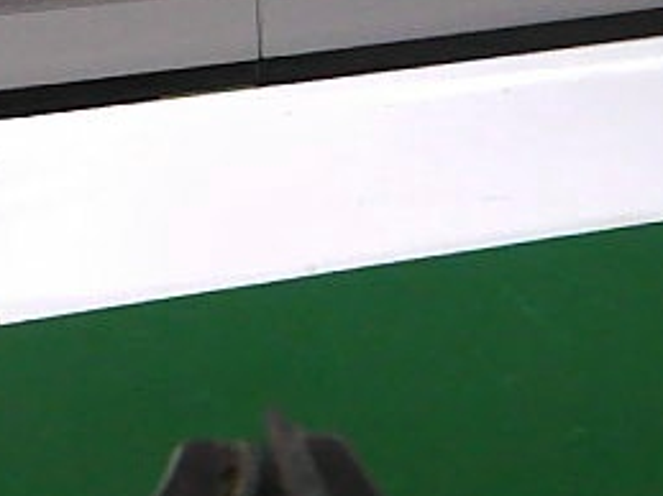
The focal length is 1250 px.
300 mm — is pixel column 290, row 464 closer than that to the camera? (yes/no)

yes

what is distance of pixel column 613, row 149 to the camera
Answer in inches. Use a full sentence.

The distance from the camera to pixel column 613, row 149 is 20.5 in.

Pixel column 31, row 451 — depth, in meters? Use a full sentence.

The depth of pixel column 31, row 451 is 0.330 m.

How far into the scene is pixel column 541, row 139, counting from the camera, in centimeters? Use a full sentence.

In camera coordinates, pixel column 541, row 139 has a depth of 52.6 cm.

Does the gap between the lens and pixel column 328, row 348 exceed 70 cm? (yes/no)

no

